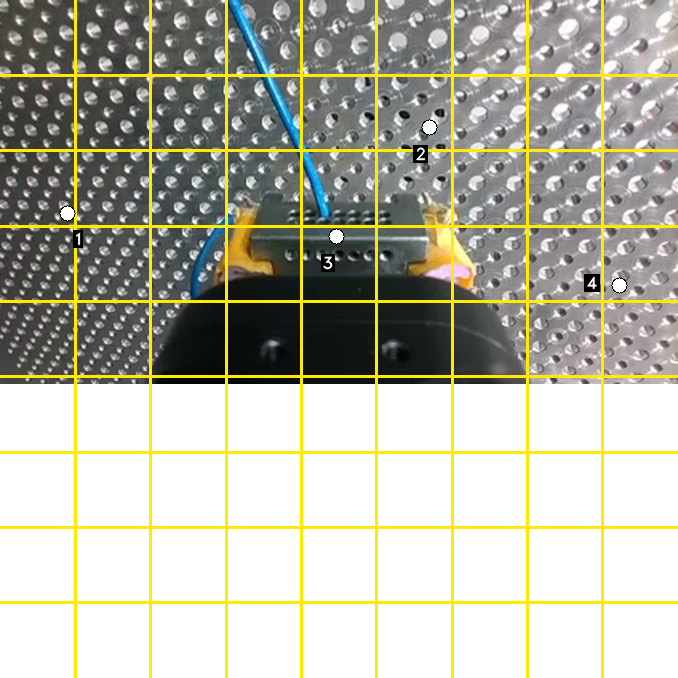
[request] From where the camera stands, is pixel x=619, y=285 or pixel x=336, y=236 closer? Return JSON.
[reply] {"result": "pixel x=336, y=236"}
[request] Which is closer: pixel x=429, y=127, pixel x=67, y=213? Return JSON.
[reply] {"result": "pixel x=429, y=127"}
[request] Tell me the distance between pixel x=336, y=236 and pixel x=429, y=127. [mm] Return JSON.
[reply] {"result_mm": 159}
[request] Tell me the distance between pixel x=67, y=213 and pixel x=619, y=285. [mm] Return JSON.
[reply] {"result_mm": 378}
